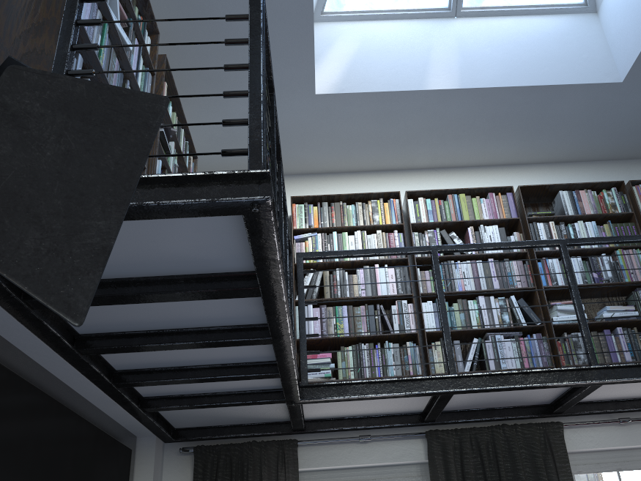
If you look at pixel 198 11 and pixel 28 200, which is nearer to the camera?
pixel 28 200

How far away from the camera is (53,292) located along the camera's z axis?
411 millimetres

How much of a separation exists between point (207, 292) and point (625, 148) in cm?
438

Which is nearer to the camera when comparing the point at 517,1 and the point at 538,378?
the point at 538,378

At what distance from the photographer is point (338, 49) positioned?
4722mm

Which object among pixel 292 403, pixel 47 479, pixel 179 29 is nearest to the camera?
pixel 47 479

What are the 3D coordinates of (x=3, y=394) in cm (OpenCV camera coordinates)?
(-117, 57, 248)

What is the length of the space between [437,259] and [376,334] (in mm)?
783

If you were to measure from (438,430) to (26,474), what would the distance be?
2.65 meters

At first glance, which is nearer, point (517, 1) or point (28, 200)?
point (28, 200)

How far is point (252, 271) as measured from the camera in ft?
7.42

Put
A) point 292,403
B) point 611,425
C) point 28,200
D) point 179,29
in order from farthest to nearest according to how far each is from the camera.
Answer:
point 611,425, point 179,29, point 292,403, point 28,200

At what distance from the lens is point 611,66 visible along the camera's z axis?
15.2 ft

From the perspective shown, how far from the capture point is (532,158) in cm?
542

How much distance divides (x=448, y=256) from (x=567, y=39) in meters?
1.87

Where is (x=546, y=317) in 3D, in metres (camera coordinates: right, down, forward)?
(1.62, 0.55, 4.64)

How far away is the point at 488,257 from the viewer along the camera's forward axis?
191 inches

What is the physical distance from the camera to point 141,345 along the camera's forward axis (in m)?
2.71

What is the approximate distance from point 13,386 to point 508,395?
2935 millimetres

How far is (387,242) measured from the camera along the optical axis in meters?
4.89

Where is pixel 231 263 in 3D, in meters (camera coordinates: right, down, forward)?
(-0.30, 0.08, 2.20)

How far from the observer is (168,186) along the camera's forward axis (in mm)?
1735

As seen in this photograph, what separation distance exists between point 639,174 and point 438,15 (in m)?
2.24
